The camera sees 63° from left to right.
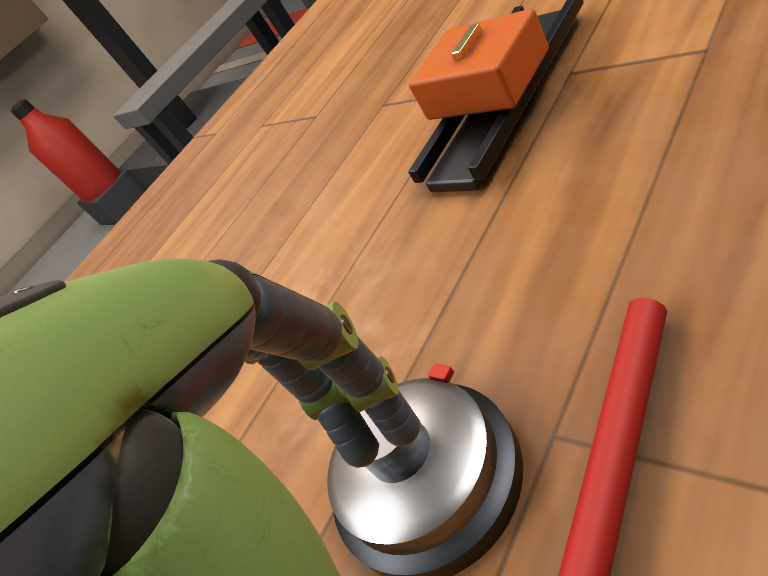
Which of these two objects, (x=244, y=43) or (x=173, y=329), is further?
(x=244, y=43)

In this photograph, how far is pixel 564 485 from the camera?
12.01 inches

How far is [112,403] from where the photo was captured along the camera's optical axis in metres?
0.074

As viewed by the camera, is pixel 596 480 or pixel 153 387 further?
pixel 596 480

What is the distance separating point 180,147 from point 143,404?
2.559 m

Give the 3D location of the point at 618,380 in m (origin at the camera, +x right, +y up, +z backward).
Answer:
(0.114, -0.045, -0.304)

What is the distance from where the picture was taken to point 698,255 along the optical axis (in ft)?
1.160

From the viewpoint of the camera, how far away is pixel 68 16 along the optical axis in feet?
12.395

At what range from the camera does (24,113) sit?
310.5 cm

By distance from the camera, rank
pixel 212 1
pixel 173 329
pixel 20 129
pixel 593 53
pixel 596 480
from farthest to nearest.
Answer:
pixel 212 1, pixel 20 129, pixel 593 53, pixel 596 480, pixel 173 329

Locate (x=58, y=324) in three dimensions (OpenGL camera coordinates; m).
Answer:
(-0.041, -0.005, -0.078)

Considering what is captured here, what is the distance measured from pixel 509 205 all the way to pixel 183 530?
1.379ft

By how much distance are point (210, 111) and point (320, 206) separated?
9.823 feet

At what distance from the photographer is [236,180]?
759 mm

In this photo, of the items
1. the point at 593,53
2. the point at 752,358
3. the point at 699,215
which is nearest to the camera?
the point at 752,358

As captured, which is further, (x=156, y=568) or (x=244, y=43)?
(x=244, y=43)

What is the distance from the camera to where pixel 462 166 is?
0.510 m

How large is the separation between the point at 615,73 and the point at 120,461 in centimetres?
52.6

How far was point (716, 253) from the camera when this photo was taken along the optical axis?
34.8 cm

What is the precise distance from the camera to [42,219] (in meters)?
3.750

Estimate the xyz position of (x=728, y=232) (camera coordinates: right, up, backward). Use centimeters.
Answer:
(19.5, 3.1, -35.3)

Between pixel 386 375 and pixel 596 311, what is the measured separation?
20.1 centimetres

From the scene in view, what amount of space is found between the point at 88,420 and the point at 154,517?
0.014 metres
